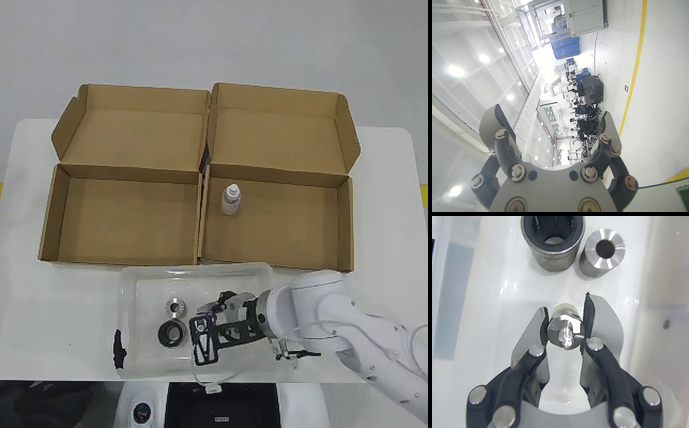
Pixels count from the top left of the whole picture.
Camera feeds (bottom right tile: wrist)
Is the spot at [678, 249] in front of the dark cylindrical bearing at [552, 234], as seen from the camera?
yes

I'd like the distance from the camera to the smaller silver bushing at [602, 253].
15.1 centimeters

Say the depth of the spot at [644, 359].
18.4 centimeters

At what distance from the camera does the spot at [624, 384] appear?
7.0 centimeters

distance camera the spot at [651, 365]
16.7 centimeters

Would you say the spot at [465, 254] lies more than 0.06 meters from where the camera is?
yes

